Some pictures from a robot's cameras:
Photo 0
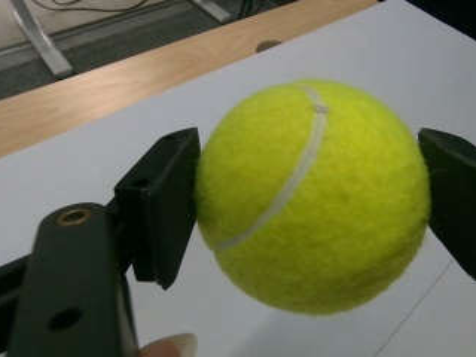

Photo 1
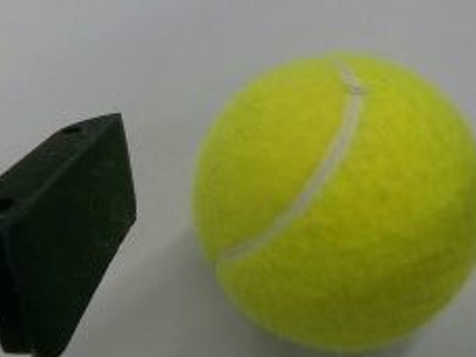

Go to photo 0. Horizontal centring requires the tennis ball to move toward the left.
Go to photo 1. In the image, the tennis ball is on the right.
